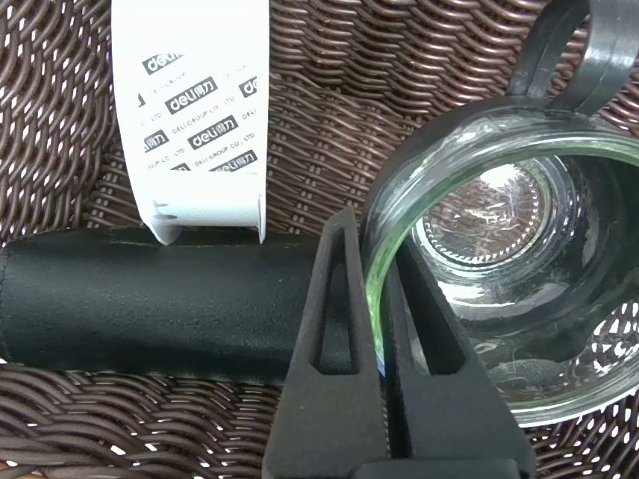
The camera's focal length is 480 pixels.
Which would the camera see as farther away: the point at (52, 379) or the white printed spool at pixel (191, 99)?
The point at (52, 379)
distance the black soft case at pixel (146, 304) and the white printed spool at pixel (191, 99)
0.066 meters
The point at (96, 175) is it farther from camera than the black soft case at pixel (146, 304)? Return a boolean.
True
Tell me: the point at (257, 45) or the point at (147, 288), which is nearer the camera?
The point at (257, 45)
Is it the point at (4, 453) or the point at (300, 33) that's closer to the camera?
The point at (4, 453)
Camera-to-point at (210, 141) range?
0.125 meters
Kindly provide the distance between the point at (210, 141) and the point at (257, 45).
0.027 meters
